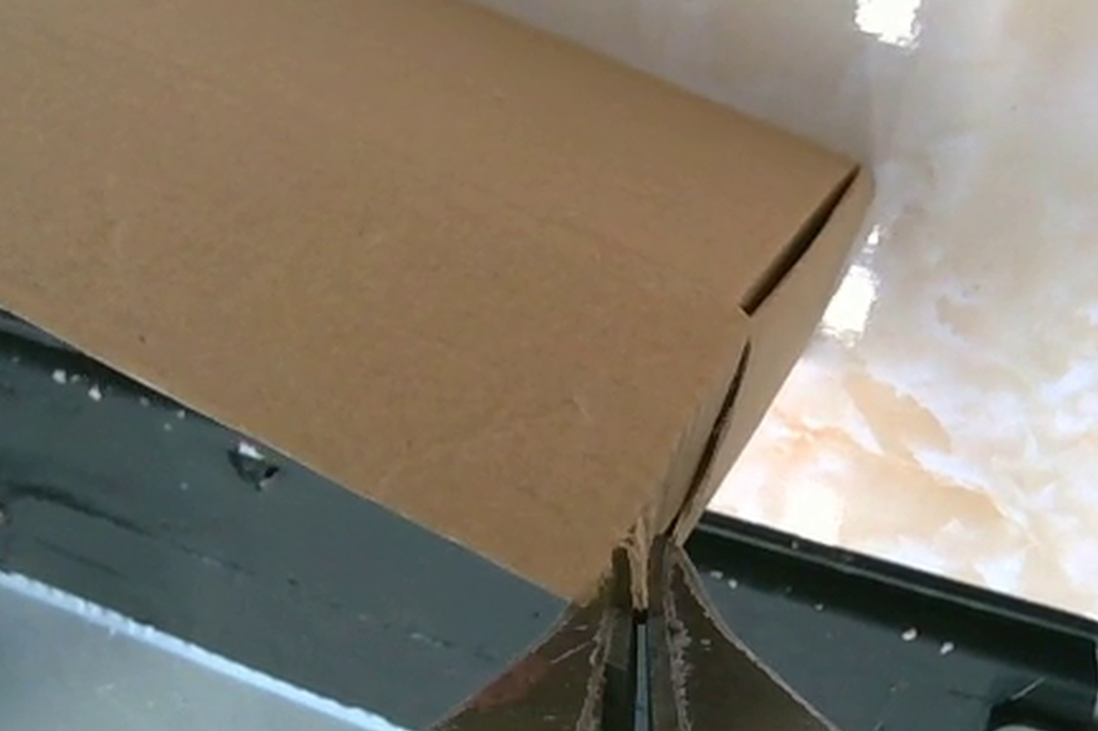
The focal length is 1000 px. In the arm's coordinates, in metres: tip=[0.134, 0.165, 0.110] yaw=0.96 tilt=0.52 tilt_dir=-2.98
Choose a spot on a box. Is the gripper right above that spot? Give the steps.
Box: at (494, 276)
Where the gripper would land: (784, 360)
Error right in the image ≈ -0.028 m
Error up in the image ≈ 0.037 m
Image right, in the arm's axes = (cos(yaw), sin(yaw)) = (cos(0.96), sin(0.96)) = (0.574, 0.819)
Image up, in the arm's axes = (-sin(yaw), cos(yaw)) = (-0.819, 0.574)
Move = error right × image right + error up × image up = -0.028 × (0.574, 0.819) + 0.037 × (-0.819, 0.574) = (-0.046, -0.002) m
Goal = tip + move = (0.134, 0.165) + (-0.046, -0.002) = (0.088, 0.163) m
Distance to move = √((-0.046)² + (-0.002)²) = 0.046 m
Lined up (within 0.02 m)? 0.046 ≥ 0.02, so no
